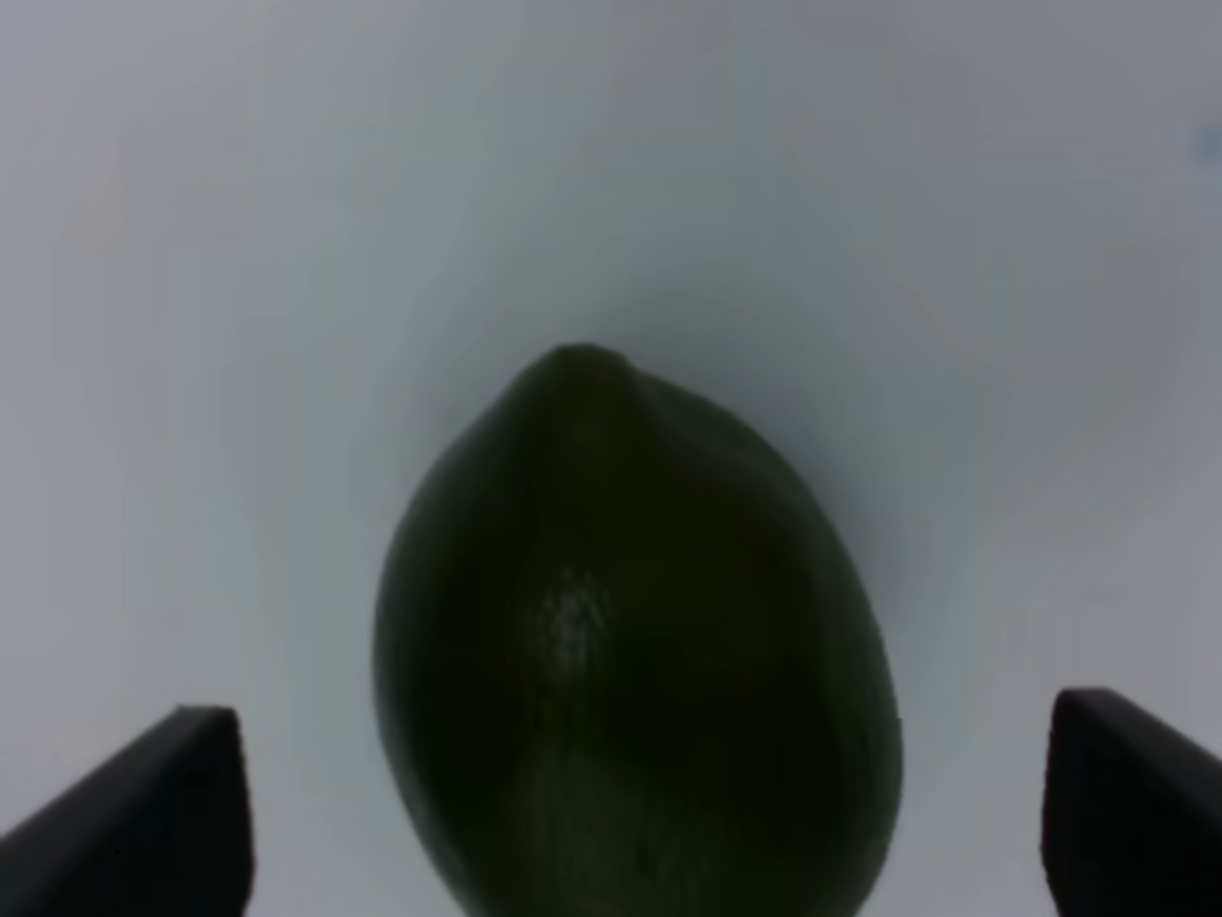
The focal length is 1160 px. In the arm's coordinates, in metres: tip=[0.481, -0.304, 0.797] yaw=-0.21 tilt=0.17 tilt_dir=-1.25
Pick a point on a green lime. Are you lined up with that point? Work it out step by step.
Green lime: at (631, 650)
Spot straight below the gripper: (639, 752)
Offset right in the image ≈ 0.000 m
Offset up in the image ≈ 0.010 m
Image right, in the arm's axes = (cos(yaw), sin(yaw)) = (cos(-0.21), sin(-0.21)) = (0.978, -0.208)
Image up, in the arm's axes = (-sin(yaw), cos(yaw)) = (0.208, 0.978)
Move = offset right × image right + offset up × image up = 0.000 × (0.978, -0.208) + 0.010 × (0.208, 0.978) = (0.002, 0.010) m
New position = tip + move = (0.481, -0.304) + (0.002, 0.010) = (0.483, -0.294) m
Distance to move = √(0.002² + 0.010²) = 0.010 m
Lined up (within 0.02 m)? 0.010 < 0.02, so yes
